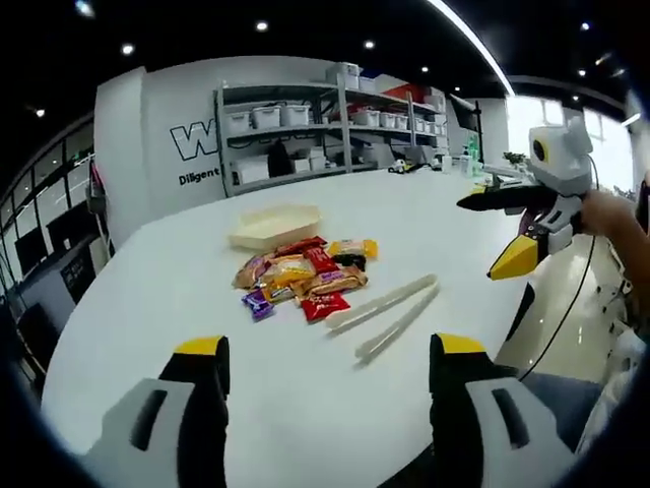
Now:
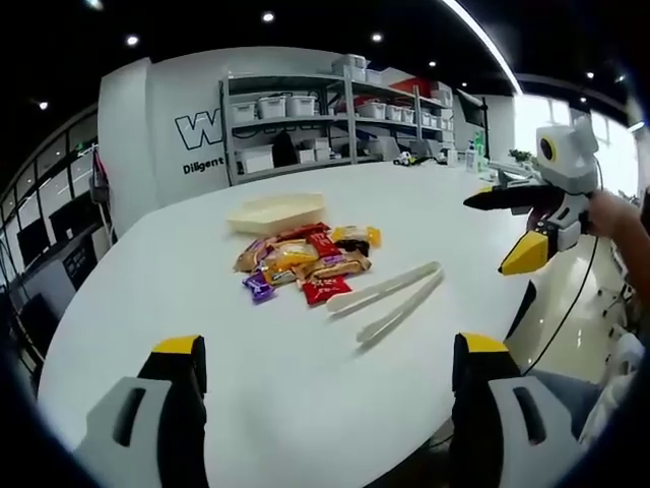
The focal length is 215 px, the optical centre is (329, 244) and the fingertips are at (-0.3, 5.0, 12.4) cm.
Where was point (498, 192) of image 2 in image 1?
[491, 193]
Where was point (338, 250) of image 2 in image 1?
[335, 265]
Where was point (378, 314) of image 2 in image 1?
[377, 330]
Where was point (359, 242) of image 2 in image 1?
[355, 256]
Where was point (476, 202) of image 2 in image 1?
[470, 204]
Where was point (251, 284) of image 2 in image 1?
[250, 301]
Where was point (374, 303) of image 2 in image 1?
[372, 318]
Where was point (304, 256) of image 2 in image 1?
[301, 272]
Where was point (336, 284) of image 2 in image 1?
[334, 300]
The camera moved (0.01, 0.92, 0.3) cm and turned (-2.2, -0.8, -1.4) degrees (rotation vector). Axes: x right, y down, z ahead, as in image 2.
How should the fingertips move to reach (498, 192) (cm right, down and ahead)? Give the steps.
Same point in image 1: (491, 193)
Lens distortion: too large to triangulate
Depth: about 20.0 cm
Right of the camera: about 20.9 cm
Down from the camera: about -6.4 cm
From the fingertips = (right, down, depth) - fingertips = (20.9, -6.4, 20.0) - (-0.3, 5.0, 12.4) = (21.2, -11.4, 7.6) cm
Between the fingers? no
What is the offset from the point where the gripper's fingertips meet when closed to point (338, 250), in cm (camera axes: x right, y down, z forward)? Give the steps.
Same point in image 1: (335, 265)
Lens distortion: small
Without the rotation = (335, 265) rotated by (2.2, 0.8, 1.4) degrees = (338, 257)
Shift in y = 257 - 250 = 7 px, too small to triangulate
Depth: about 27.1 cm
Right of the camera = (x - centre x) * depth / focal length = (338 - 329) * 27.1 / 215 = 1.1 cm
Down from the camera = (y - centre y) * depth / focal length = (250 - 244) * 27.1 / 215 = 0.8 cm
From the fingertips = (right, down, depth) - fingertips = (1.1, 0.8, 27.1) - (-0.3, 5.0, 12.4) = (1.4, -4.2, 14.7) cm
Between the fingers? no
